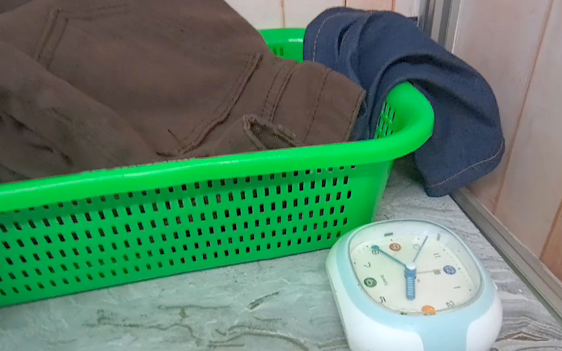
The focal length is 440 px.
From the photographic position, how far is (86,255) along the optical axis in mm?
267

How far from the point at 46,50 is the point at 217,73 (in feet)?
0.372

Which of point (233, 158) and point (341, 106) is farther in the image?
point (341, 106)

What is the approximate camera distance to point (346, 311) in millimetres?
236

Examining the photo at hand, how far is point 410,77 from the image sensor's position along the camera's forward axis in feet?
1.059

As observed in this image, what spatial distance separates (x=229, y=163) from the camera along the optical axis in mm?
232

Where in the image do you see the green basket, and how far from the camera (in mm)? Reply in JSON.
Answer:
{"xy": [155, 233], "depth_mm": 267}

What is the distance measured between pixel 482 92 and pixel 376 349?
0.230 metres

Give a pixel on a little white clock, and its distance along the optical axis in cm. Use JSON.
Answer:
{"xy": [414, 293], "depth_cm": 24.2}

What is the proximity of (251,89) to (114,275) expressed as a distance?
160mm

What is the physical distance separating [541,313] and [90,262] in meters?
0.286

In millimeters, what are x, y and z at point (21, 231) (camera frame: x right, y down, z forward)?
(-137, 30, 243)

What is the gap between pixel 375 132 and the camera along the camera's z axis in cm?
34.3

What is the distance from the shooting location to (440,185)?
1.201 ft

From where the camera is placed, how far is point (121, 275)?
0.947 feet

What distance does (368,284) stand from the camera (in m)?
0.247

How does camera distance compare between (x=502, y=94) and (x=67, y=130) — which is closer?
(x=67, y=130)

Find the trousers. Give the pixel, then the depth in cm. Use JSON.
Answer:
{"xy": [100, 58], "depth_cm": 32.2}

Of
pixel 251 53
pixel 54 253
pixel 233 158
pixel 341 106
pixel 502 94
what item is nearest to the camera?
pixel 233 158

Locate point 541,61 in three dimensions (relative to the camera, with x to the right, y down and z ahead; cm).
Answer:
(22.1, -9.0, 35.9)
